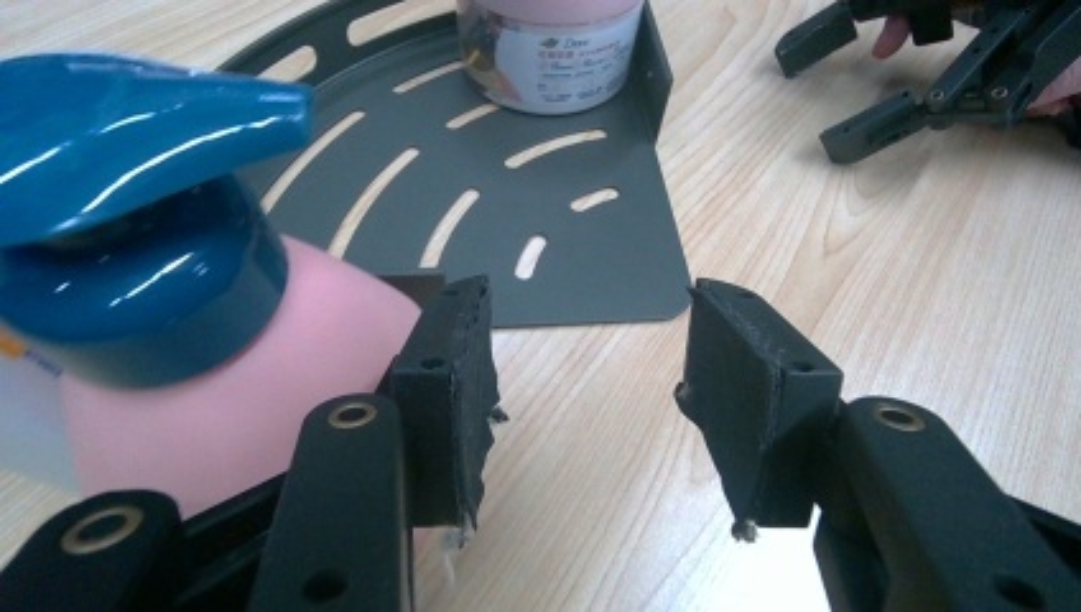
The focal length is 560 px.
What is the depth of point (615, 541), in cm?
18.0
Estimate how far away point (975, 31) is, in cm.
34.5
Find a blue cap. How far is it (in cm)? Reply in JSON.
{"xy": [164, 256], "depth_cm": 7.4}
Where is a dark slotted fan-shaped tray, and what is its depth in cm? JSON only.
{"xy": [574, 243], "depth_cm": 24.3}
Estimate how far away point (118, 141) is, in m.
0.062
